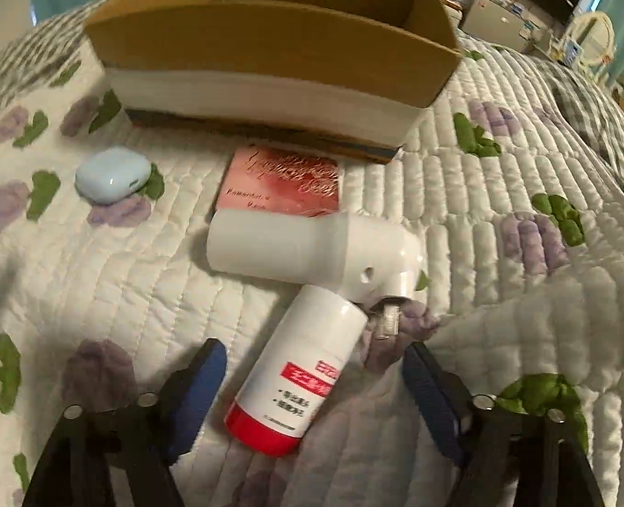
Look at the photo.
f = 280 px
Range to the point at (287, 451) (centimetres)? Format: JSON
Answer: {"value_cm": 10.0}
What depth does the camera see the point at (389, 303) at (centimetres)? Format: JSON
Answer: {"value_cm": 12.2}
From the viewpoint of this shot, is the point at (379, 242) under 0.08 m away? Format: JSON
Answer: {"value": false}
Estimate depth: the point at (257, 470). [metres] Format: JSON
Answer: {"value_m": 0.100}
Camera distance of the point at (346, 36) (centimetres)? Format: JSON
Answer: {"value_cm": 10.2}
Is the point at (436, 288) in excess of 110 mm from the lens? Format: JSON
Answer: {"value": true}
